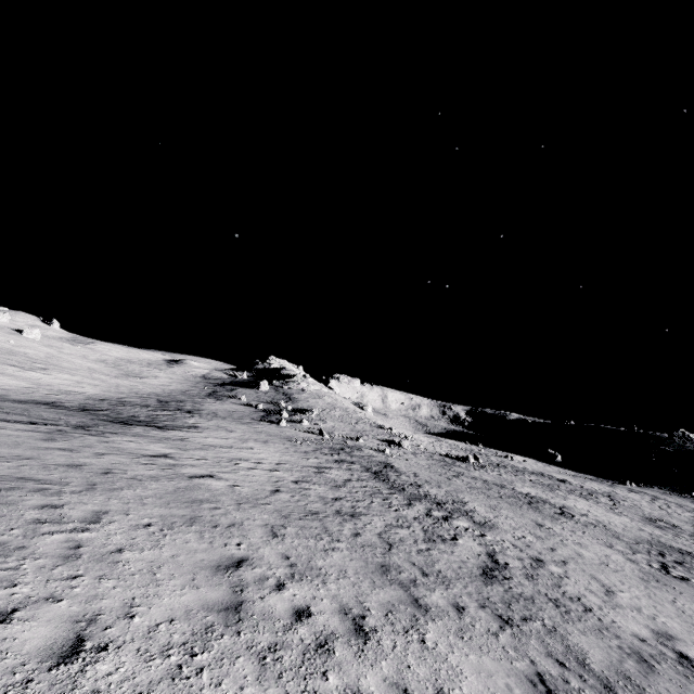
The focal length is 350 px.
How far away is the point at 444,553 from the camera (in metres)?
11.8

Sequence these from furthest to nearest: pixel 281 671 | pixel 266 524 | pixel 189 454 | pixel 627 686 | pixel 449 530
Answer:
pixel 189 454
pixel 449 530
pixel 266 524
pixel 627 686
pixel 281 671

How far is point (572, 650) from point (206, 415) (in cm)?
4439

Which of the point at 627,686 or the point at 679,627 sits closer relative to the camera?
the point at 627,686

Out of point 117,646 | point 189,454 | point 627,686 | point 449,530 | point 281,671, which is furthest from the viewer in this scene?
point 189,454

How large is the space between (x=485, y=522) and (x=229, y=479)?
13.6 meters

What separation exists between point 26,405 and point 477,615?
30.3m

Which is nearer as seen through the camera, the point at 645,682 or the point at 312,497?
the point at 645,682

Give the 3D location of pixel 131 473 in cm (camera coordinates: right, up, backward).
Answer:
(-725, -426, -1170)

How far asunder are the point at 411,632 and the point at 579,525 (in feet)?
79.7

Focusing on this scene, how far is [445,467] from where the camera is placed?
43.2m

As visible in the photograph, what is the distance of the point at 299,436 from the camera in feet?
140

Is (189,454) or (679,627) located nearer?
(679,627)

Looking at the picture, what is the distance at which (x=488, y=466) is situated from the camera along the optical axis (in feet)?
174

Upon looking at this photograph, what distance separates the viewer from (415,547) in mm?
11734

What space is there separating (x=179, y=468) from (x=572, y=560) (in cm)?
1721

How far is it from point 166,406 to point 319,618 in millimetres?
48210

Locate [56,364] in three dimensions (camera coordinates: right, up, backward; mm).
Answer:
(-49947, -3081, -59750)

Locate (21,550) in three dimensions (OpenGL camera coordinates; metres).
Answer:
(-5.15, -3.21, -5.48)

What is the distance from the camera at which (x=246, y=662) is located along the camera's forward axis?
446cm

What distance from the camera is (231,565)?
698 cm

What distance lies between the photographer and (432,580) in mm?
9227

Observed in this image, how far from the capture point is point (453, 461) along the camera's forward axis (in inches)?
2119
